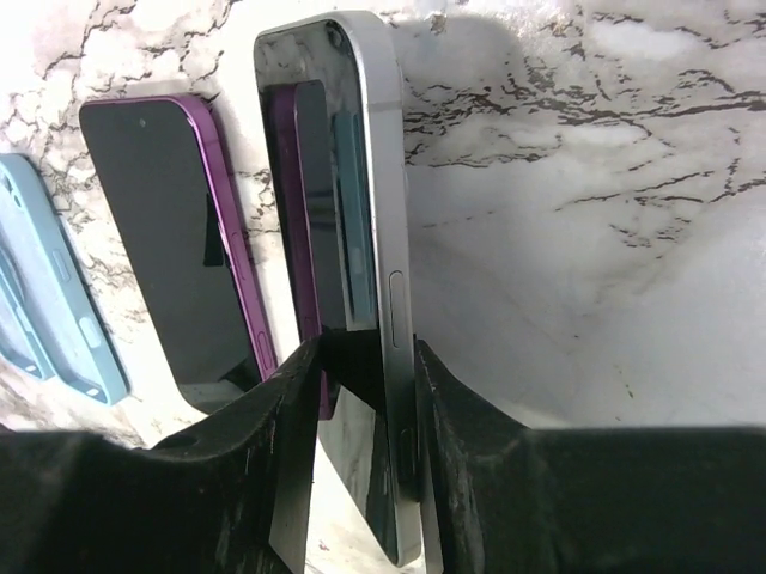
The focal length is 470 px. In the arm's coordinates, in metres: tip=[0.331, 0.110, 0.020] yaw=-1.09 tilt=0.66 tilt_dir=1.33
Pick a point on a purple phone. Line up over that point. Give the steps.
Purple phone: pixel (181, 239)
Going straight down, the gripper lands at: (367, 351)
Gap right in the picture ~ -0.081 m
Gap up in the picture ~ 0.024 m
Picture right, in the arm's axes = (cos(yaw), sin(yaw)) = (cos(-1.09), sin(-1.09)) = (0.462, -0.887)
Picture up, in the arm's axes = (-sin(yaw), cos(yaw)) = (0.887, 0.462)
Move = gap right * picture right + gap up * picture up = -0.081 * (0.462, -0.887) + 0.024 * (0.887, 0.462) = (-0.016, 0.083) m
New position = tip + move = (0.331, 0.110) + (-0.016, 0.083) = (0.315, 0.193) m
Distance to move = sqrt((-0.016)**2 + 0.083**2) = 0.085 m
Lined up already (within 0.02 m)? 0.085 >= 0.02, so no
